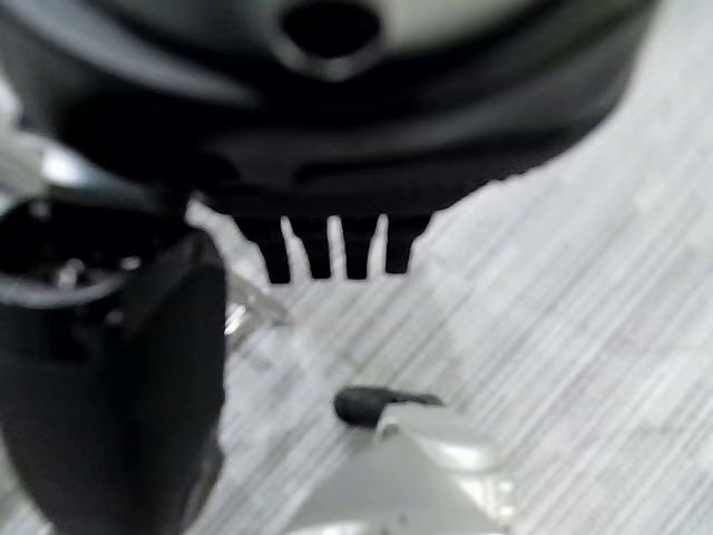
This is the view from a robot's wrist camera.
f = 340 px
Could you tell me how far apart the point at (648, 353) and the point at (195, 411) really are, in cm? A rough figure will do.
Around 76 cm.
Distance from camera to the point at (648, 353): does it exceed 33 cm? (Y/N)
Y.
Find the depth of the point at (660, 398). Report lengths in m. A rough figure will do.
Around 0.58 m.
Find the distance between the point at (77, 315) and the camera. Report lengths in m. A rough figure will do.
Around 0.08 m.
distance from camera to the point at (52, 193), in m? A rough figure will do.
Around 0.08 m.
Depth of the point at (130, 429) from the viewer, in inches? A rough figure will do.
Around 4 in.
